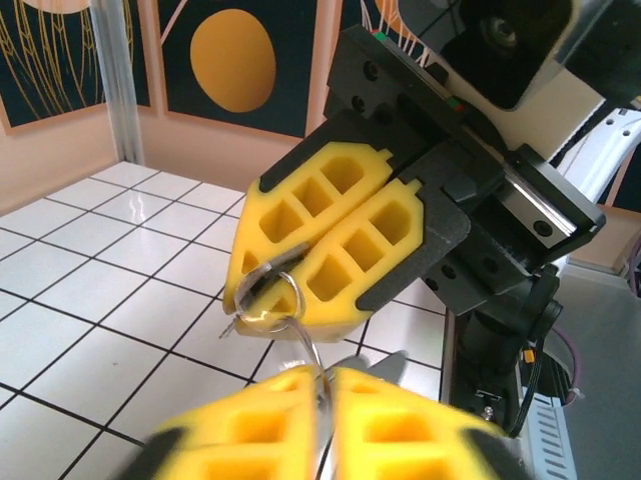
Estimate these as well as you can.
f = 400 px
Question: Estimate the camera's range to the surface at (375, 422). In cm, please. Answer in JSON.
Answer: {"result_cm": 7.2}

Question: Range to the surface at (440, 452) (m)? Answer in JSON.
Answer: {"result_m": 0.059}

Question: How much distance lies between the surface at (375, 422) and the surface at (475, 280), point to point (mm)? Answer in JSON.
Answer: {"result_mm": 93}

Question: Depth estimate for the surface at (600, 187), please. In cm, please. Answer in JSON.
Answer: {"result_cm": 38.6}

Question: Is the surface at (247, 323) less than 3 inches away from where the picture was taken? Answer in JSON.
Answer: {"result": false}

